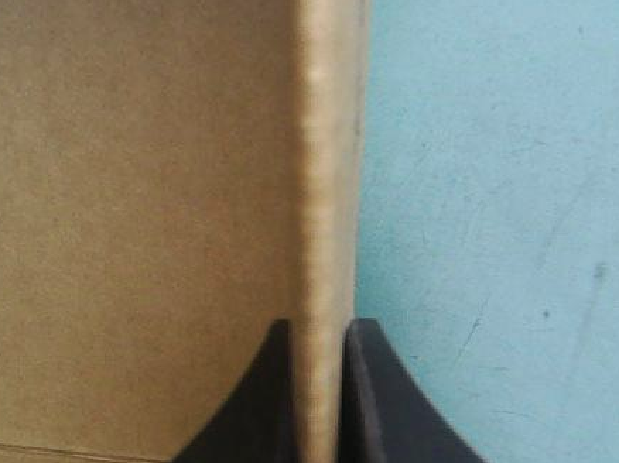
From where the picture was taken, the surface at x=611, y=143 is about 16 in away.
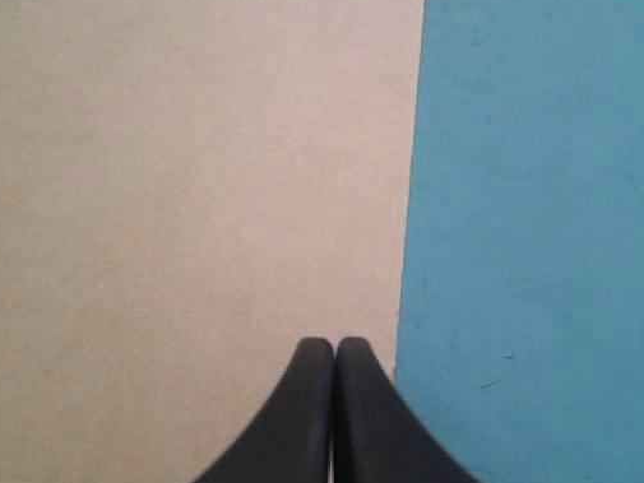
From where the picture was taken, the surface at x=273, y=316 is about 11 in away.
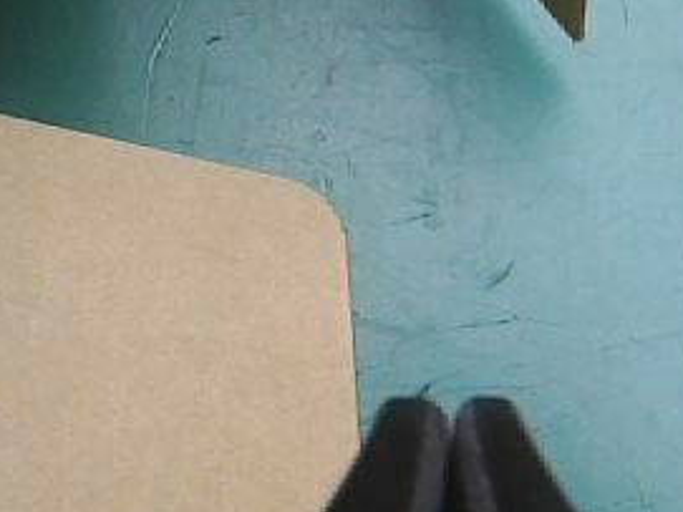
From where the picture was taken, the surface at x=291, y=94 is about 12 in away.
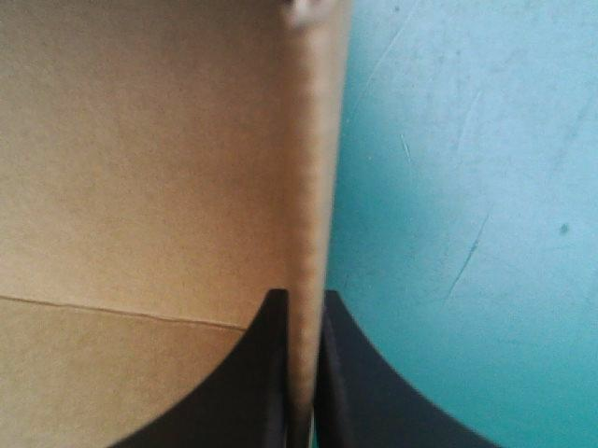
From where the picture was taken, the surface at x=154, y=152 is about 8 in away.
